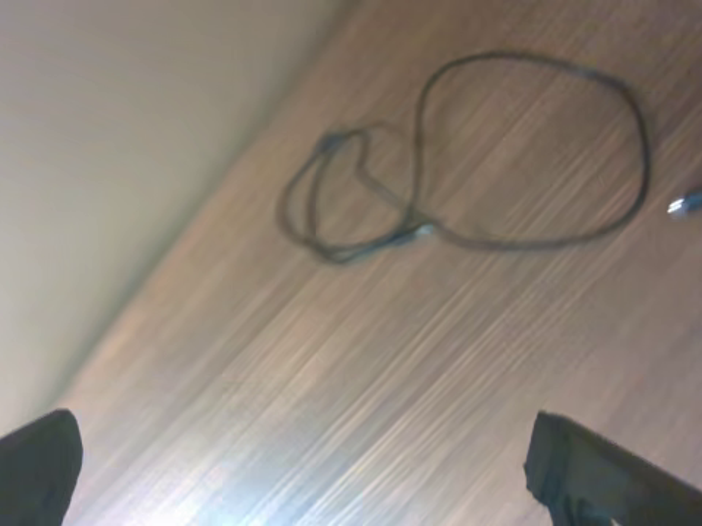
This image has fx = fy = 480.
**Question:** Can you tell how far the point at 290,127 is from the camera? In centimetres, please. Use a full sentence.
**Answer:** The distance between the lens and the point at 290,127 is 40.8 cm.

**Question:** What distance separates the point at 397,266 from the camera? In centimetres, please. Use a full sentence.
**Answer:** The camera is separated from the point at 397,266 by 34.3 cm.

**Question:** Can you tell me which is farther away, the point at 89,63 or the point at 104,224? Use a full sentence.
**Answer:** Between the point at 89,63 and the point at 104,224, the greater distance from the camera belongs to the point at 104,224.

